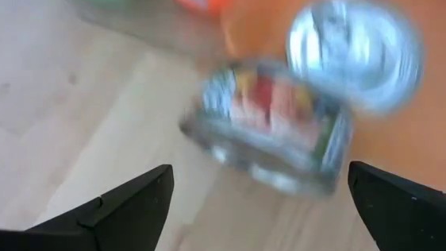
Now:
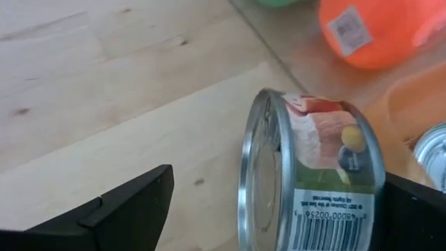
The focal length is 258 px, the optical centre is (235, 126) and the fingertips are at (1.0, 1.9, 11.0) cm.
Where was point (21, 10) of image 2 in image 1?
out of view
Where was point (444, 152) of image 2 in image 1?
[312, 30]
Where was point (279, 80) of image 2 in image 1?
[170, 60]
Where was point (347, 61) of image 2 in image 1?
[209, 9]
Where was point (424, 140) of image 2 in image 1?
[295, 34]
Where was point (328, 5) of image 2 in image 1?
out of view
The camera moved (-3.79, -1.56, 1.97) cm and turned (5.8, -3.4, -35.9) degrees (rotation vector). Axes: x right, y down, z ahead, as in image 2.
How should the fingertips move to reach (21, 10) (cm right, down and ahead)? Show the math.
Same point in image 1: out of view, so can't triangulate
Estimated depth ≈ 17.6 cm
Right of the camera ≈ -14.8 cm
Down from the camera ≈ -8.0 cm
Offset = (right, down, depth) − fingertips = (-14.8, -8.0, 17.6) − (1.0, 1.9, 11.0) = (-15.8, -9.9, 6.6) cm
Between the fingers? no
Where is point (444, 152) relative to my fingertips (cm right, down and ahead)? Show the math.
Same point in image 1: (312, 30)
Lens distortion: small
Corrected for the turn = (312, 30) rotated by (-5.8, 3.4, 35.9) degrees = (361, 123)
Parallax in x = 361 − 444 = -83 px
Pixels from centre = 361 − 235 = 126 px
Depth = (focal length × move right − pixels from centre × move ahead) ÷ parallax = (258 × (-3.79) − 126 × 1.97) ÷ (-83) = (-977.82 − 248.22) ÷ (-83) = -1226.04 ÷ (-83) = 14.8 cm
Right of the camera ≈ 12.2 cm
Down from the camera ≈ 1.5 cm
Offset = (right, down, depth) − fingertips = (12.2, 1.5, 14.8) − (1.0, 1.9, 11.0) = (11.2, -0.4, 3.8) cm
Between the fingers? no
